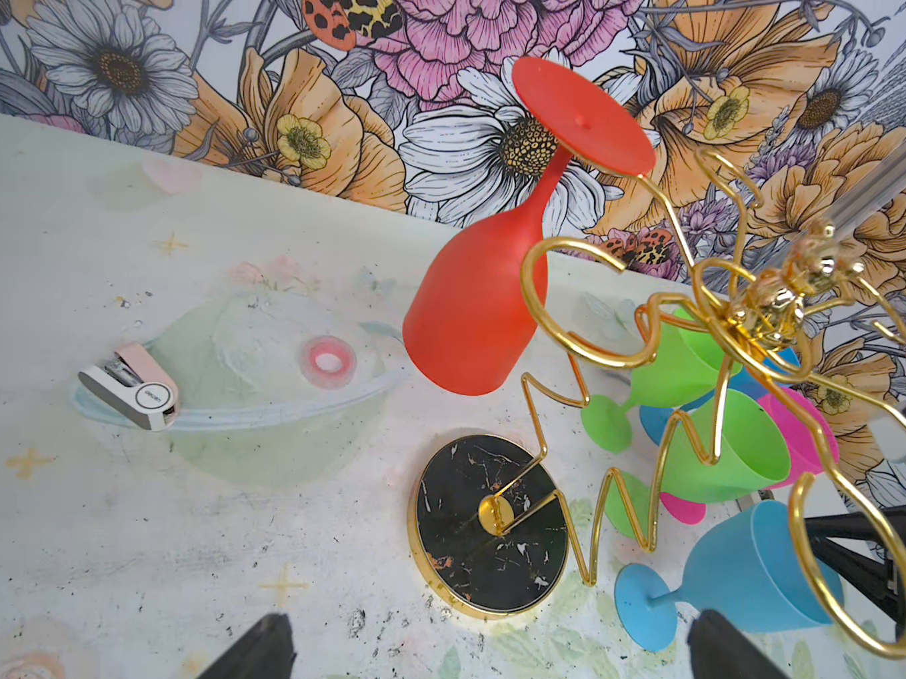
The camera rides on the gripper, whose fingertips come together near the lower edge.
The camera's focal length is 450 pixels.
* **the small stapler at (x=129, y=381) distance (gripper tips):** 365 mm.
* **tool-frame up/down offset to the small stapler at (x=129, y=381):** 60 mm down.
